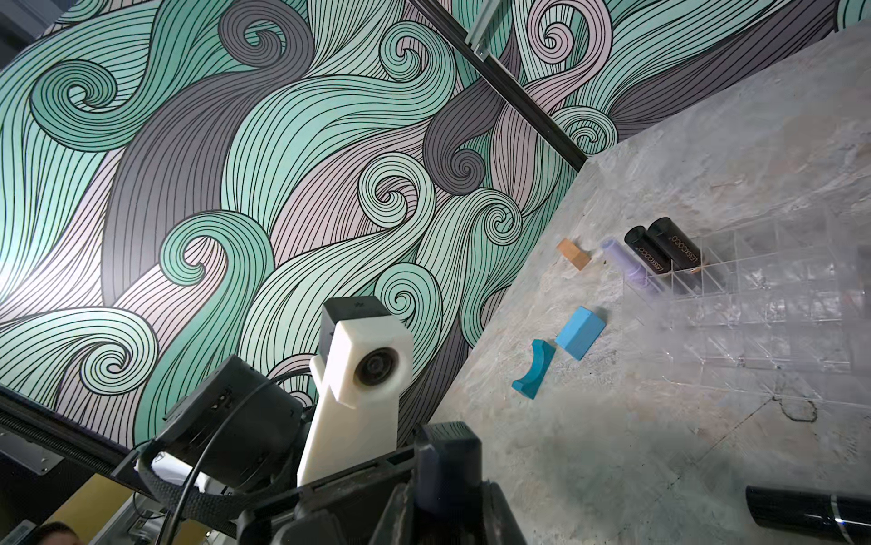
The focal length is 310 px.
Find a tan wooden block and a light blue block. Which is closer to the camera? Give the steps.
Tan wooden block: pixel (570, 250), depth ≈ 50.1 cm
Light blue block: pixel (585, 326), depth ≈ 35.3 cm
Comparison: 35.3 < 50.1
Closer: light blue block
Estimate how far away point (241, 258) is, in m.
0.56
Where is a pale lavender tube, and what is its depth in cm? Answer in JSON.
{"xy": [618, 254], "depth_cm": 37.6}
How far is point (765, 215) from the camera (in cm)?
27.7
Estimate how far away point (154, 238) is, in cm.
51.5
